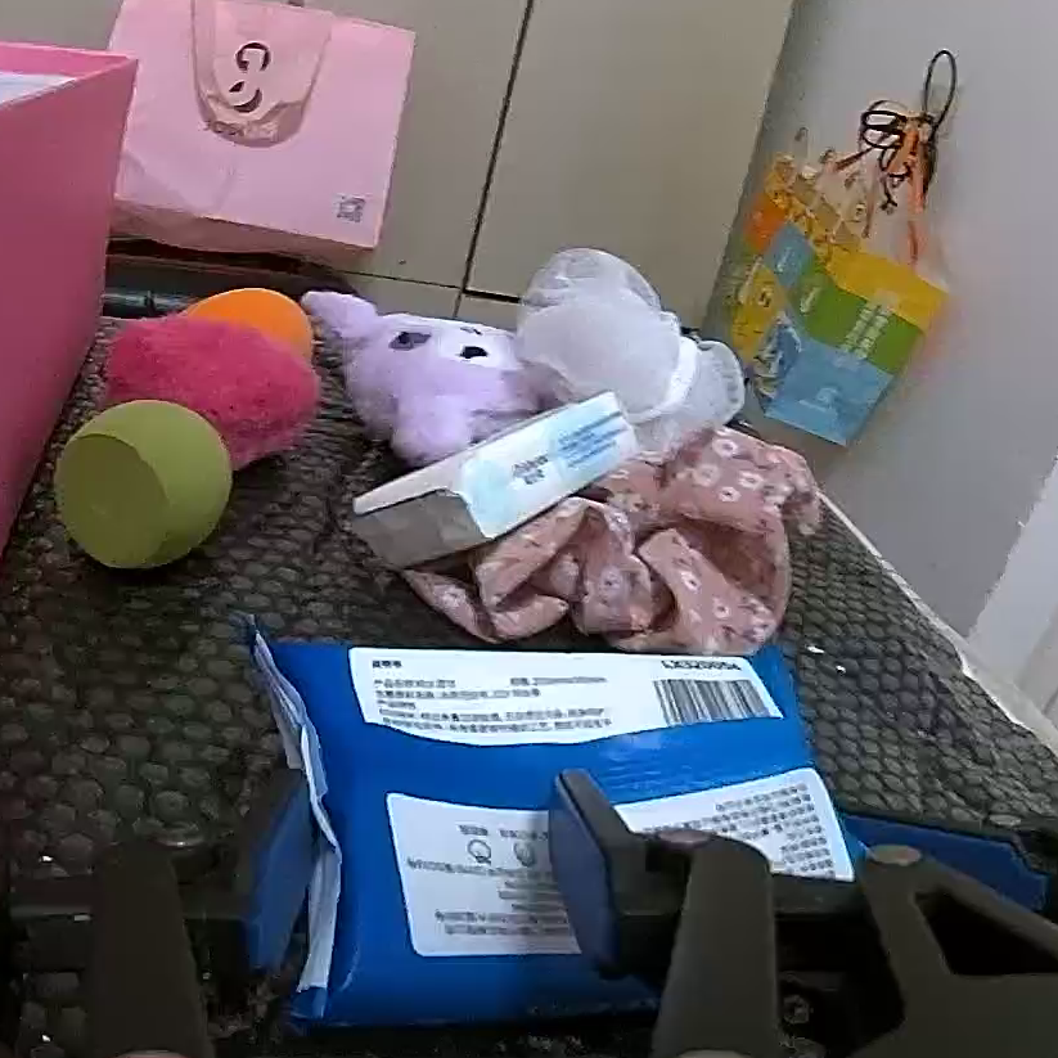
**Question:** Would pulling the green sponge to the left bring it closer to the centre of the photo?
**Answer:** No

**Question:** If the photo were rotated a quarter turn clockwise, would the pink paper bag seen at (268, 124) end up nearer the top or bottom?
**Answer:** Top

**Question:** If the camera panned right, would the colourful bag seen at (840, 323)'s distance from the centre of the view grow?
**Answer:** No

**Question:** Which of the green sponge or the pink floral scrunchie does not have the other one to its right, from the camera's view?
**Answer:** The pink floral scrunchie

**Question:** After swapping the pink floral scrunchie with the purple plush, is the pink floral scrunchie on the left or right side of the purple plush, as seen by the camera?
**Answer:** Left

**Question:** Compared with the pink floral scrunchie, does the purple plush have more room between it and the photo's top edge?
**Answer:** No

